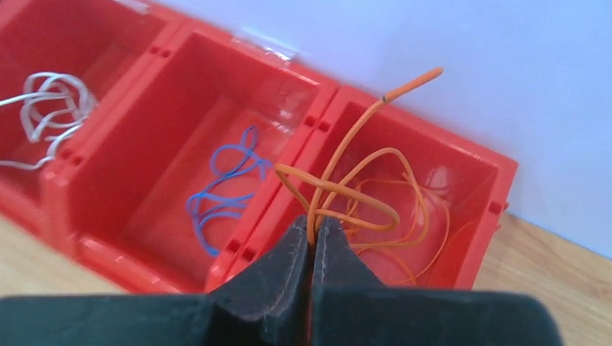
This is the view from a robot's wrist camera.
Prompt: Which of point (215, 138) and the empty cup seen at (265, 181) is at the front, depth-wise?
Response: This photo doesn't show any empty cup.

